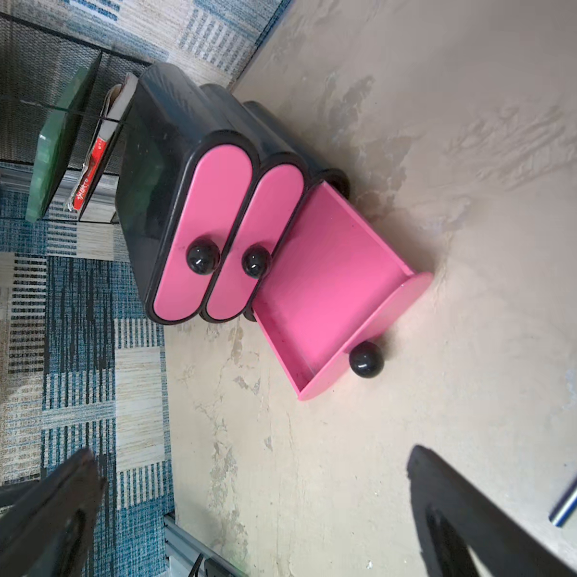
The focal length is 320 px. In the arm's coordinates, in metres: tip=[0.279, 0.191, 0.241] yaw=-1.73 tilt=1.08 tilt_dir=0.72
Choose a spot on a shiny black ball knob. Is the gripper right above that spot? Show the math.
Shiny black ball knob: at (365, 357)
Where the gripper would land: (527, 393)
Offset right in the image ≈ -0.105 m
Offset up in the image ≈ 0.018 m
Image right, in the arm's axes = (cos(yaw), sin(yaw)) = (cos(-1.73), sin(-1.73)) = (-0.159, -0.987)
Image up, in the arm's axes = (-sin(yaw), cos(yaw)) = (0.987, -0.159)
Move = offset right × image right + offset up × image up = -0.105 × (-0.159, -0.987) + 0.018 × (0.987, -0.159) = (0.034, 0.101) m
Target = tip + move = (0.279, 0.191) + (0.034, 0.101) = (0.313, 0.292) m
Length of the move = √(0.034² + 0.101²) = 0.107 m
Lined up (within 0.02 m)? 0.107 ≥ 0.02, so no
